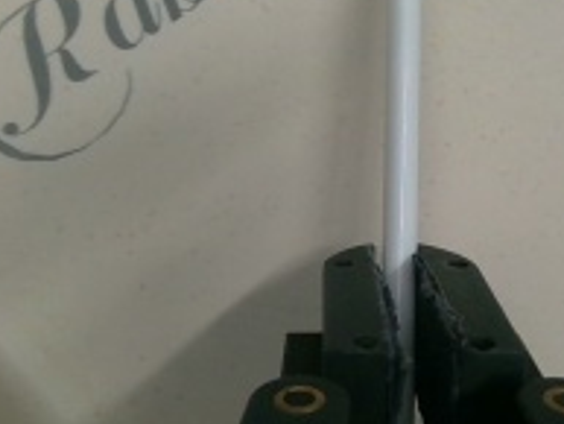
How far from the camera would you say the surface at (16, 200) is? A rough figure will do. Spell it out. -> twelve centimetres
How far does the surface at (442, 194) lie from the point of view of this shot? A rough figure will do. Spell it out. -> thirteen centimetres
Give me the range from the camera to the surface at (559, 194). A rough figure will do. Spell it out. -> thirteen centimetres
